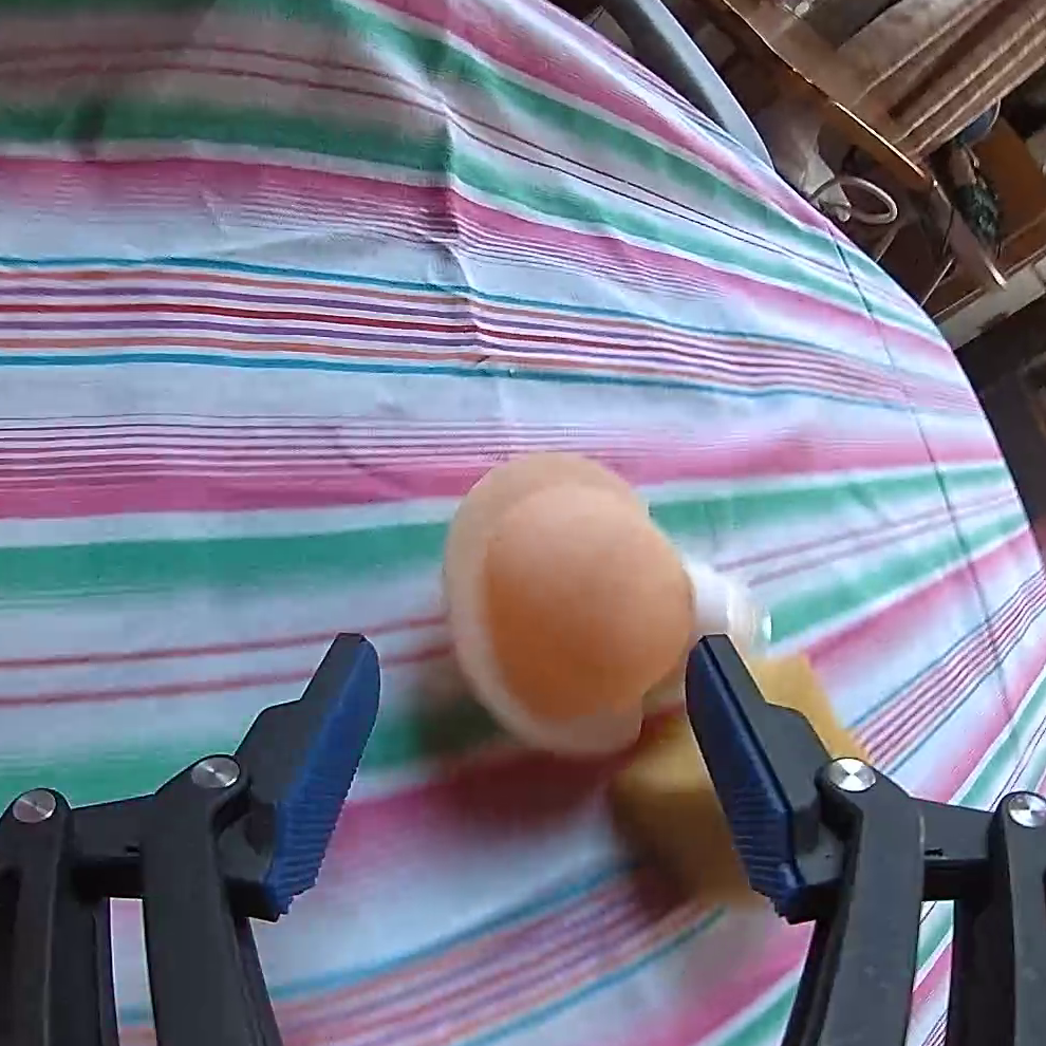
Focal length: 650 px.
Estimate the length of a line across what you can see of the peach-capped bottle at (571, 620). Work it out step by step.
Actual size ~ 5.9 cm
Edge pixels: (490, 713), (656, 526)
Apparent size = sqrt((656 - 490)**2 + (713 - 526)**2) = 250 px
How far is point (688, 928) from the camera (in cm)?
15.1
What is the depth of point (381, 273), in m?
0.188
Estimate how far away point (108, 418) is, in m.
0.128
